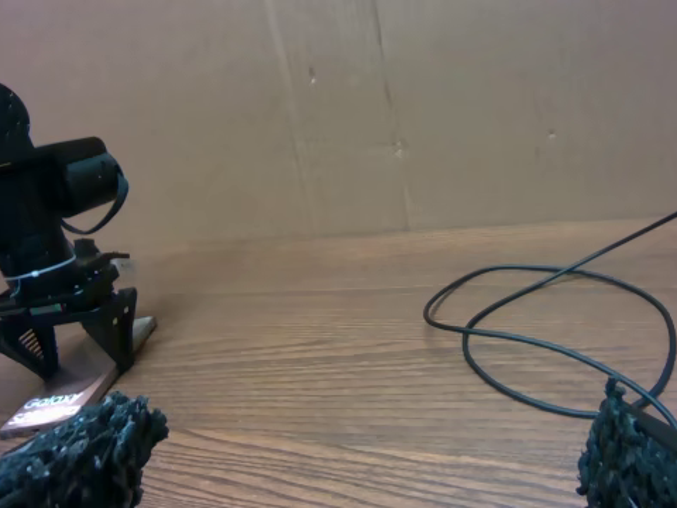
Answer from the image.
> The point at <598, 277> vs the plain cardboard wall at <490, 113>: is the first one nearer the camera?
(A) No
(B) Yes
(B) Yes
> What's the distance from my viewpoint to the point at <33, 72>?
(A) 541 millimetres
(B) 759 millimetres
(B) 759 millimetres
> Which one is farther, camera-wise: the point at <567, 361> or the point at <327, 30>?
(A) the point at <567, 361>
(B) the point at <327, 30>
(B) the point at <327, 30>
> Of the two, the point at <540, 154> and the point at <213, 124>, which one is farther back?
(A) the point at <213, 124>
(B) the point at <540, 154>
(A) the point at <213, 124>
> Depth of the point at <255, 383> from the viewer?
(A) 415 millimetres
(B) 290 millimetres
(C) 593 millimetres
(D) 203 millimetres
(A) 415 millimetres
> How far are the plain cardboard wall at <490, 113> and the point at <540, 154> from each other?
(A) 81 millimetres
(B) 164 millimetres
(A) 81 millimetres
